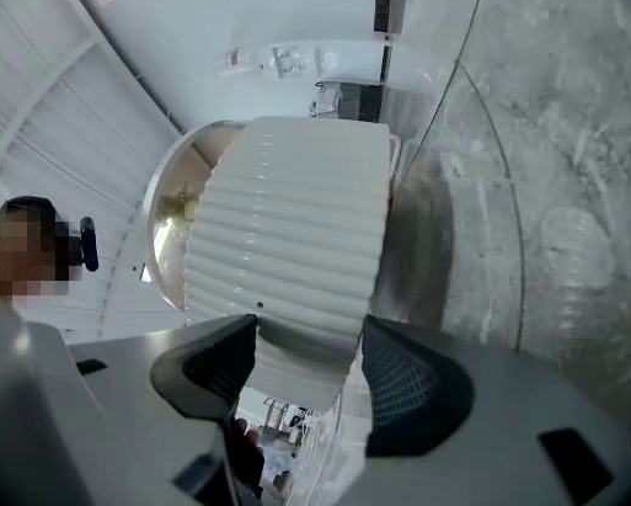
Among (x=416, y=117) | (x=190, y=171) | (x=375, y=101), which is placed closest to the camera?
(x=416, y=117)

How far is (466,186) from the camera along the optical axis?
11.6 cm

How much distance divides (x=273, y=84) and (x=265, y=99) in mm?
214

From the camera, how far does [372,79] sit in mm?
877

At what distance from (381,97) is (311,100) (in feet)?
2.78

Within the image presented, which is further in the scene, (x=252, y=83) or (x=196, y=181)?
(x=252, y=83)

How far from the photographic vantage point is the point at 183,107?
5.328 feet

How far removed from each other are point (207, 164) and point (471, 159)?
48.2cm

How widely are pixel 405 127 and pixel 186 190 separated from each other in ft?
1.61

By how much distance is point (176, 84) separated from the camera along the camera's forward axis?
50.17 inches

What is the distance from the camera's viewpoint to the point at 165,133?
190.1cm

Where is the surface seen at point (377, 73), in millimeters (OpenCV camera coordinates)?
(399, -1117, 826)

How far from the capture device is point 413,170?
0.24m

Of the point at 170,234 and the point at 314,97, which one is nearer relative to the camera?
the point at 170,234

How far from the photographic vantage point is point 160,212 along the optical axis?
0.31 meters

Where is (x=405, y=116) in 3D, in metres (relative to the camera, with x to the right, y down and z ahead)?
(0.192, -0.281, 0.306)

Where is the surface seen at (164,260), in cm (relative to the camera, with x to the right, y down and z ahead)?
(-34.2, 2.5, 35.4)

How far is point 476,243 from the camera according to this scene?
104 mm

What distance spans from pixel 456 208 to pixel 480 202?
3.1 centimetres

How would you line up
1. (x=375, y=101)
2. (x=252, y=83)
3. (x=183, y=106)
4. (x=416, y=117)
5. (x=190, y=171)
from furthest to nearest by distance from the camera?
(x=183, y=106) > (x=252, y=83) > (x=375, y=101) > (x=190, y=171) > (x=416, y=117)

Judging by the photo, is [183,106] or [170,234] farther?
[183,106]

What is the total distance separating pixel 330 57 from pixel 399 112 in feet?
3.13

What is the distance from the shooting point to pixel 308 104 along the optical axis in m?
1.47
